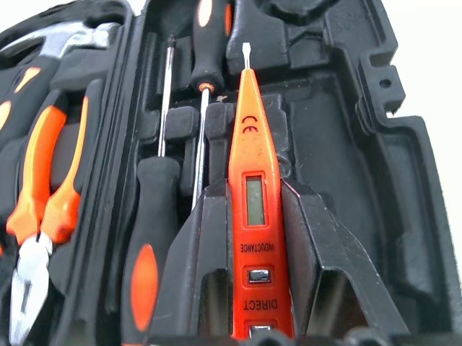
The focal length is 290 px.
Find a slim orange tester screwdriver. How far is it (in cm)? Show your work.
Pixel: (253, 151)
Edge pixels: (230, 191), (280, 190)
Span in the image = √((280 − 230)² + (191 − 190)²) = 50 px
Real span ≈ 1.5 cm
Distance = focal length × real span / span in the image = 290 × 1.5 / 50 = 8.7 cm
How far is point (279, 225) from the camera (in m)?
0.084
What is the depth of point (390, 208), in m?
0.114
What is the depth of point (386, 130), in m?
0.117
